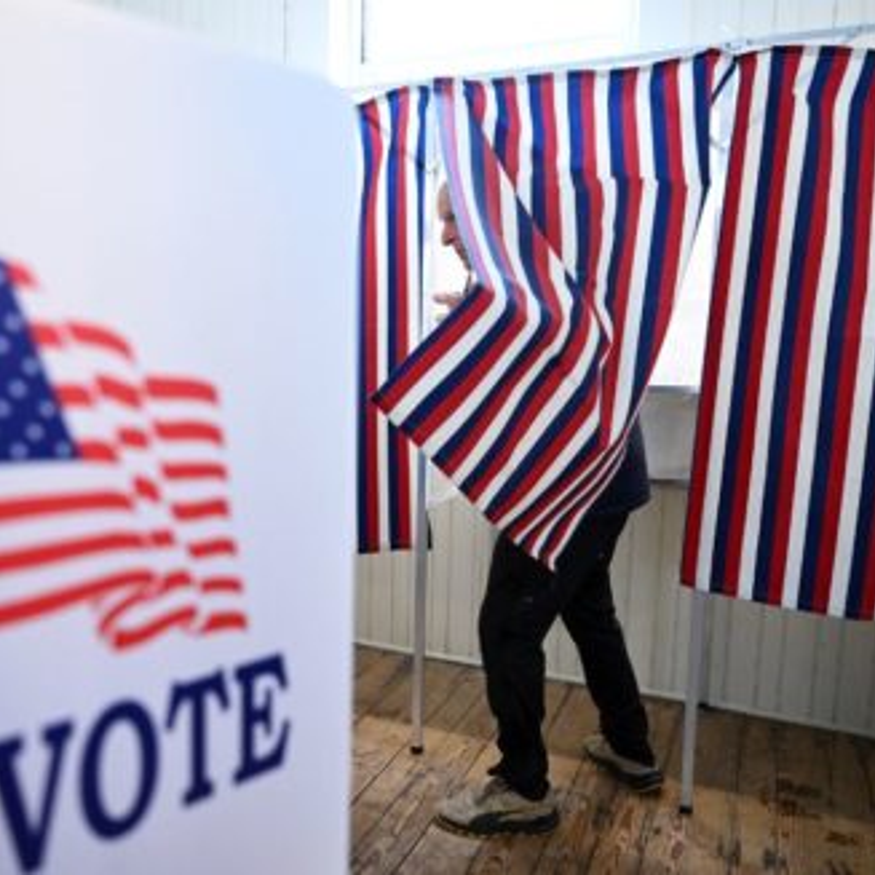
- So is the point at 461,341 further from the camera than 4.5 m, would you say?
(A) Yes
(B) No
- (B) No
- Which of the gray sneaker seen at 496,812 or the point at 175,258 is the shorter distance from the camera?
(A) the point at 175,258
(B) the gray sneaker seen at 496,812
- (A) the point at 175,258
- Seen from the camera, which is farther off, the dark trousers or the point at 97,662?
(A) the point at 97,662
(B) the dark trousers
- (B) the dark trousers
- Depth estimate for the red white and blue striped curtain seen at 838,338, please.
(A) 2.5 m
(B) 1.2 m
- (A) 2.5 m
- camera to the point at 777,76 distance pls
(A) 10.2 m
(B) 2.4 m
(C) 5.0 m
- (B) 2.4 m
